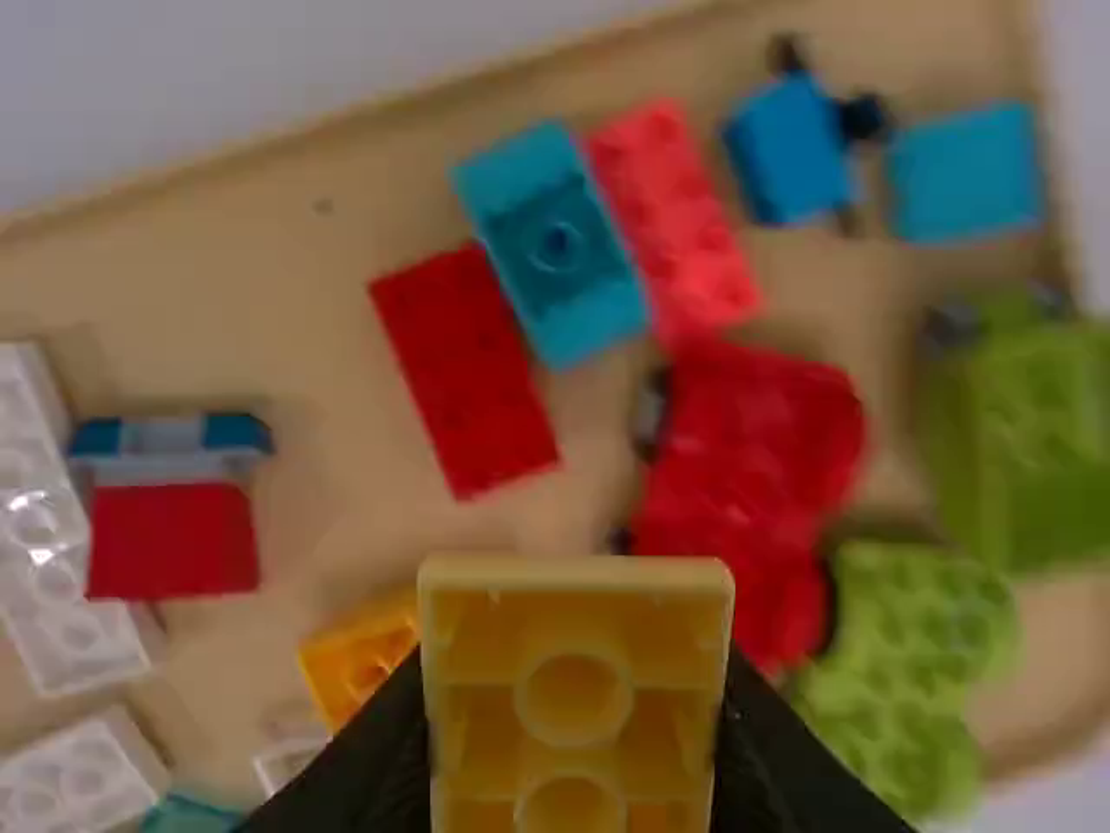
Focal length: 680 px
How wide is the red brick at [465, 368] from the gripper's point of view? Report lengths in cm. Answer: 3.3 cm
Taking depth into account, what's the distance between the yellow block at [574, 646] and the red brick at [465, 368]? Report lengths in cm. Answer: 12.1 cm
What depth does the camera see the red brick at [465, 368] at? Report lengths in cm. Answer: 18.3 cm
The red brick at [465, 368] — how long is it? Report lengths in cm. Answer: 6.4 cm
